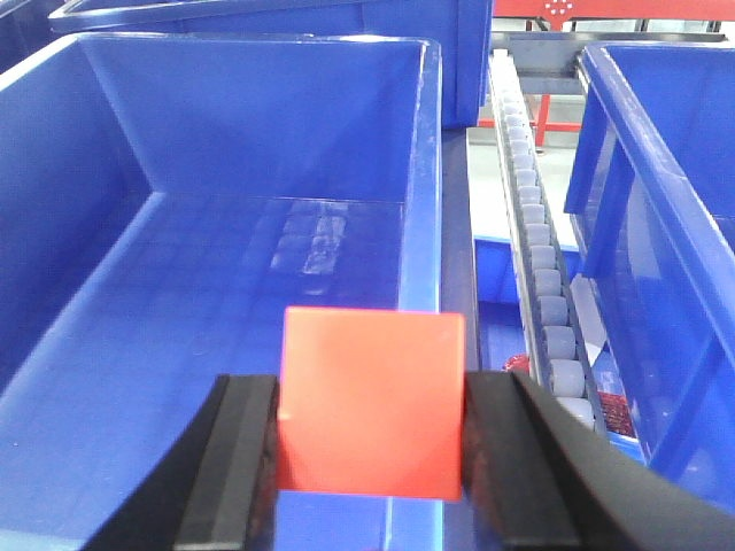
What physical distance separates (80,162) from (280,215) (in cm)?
19.2

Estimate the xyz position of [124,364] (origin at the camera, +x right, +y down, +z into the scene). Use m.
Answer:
(-0.186, 0.084, 0.440)

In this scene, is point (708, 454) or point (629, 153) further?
point (629, 153)

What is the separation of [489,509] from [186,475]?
0.143 ft

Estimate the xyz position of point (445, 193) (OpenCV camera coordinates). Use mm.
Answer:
(81, -65, 586)

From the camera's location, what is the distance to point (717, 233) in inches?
11.31

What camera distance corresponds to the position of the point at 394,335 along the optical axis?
0.336ft

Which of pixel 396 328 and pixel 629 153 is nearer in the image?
pixel 396 328

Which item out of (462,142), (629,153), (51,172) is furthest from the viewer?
(462,142)

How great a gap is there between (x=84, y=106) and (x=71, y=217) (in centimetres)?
10.6

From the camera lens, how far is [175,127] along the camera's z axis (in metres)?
0.58

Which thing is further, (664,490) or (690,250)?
(690,250)

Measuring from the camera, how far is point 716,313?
0.25m

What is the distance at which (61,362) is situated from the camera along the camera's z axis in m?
0.44

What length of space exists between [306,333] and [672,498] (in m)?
0.06

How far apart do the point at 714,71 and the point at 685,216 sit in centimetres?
28.1

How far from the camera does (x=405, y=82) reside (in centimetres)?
52.6

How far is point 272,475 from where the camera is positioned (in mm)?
97

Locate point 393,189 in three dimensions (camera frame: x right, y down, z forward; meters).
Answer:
(0.028, -0.070, 0.596)

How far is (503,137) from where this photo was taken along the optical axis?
0.77 meters

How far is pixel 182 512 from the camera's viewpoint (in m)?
0.07

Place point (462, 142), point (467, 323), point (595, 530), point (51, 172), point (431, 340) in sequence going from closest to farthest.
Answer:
point (595, 530) < point (431, 340) < point (467, 323) < point (51, 172) < point (462, 142)

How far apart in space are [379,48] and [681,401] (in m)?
0.37
